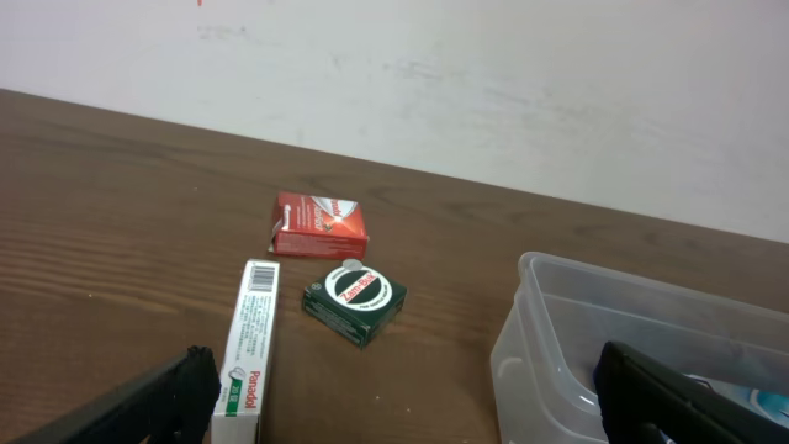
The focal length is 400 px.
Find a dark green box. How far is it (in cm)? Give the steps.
Position in the image: (354, 300)
Endpoints: (323, 279), (387, 320)
Span in pixels = sqrt((387 - 323)**2 + (320 - 279)**2) = 76 px
Actual span ~ 6.3 cm
Depth = focal length * actual span / span in pixels = 400 * 6.3 / 76 = 33.2 cm
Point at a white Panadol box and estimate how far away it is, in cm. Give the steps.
Position in the image: (248, 350)
Endpoints: (225, 349), (270, 357)
Span in pixels = sqrt((270 - 225)**2 + (357 - 349)**2) = 46 px
Actual span ~ 2.5 cm
Depth = focal length * actual span / span in pixels = 400 * 2.5 / 46 = 21.7 cm
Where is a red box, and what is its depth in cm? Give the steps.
Position in the image: (318, 223)
Endpoints: (274, 222), (365, 230)
Span in pixels = sqrt((365 - 274)**2 + (230 - 222)**2) = 91 px
Actual span ~ 8.7 cm
Depth = focal length * actual span / span in pixels = 400 * 8.7 / 91 = 38.2 cm
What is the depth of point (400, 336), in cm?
33.5
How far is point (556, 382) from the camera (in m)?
0.218
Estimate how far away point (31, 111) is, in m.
0.496
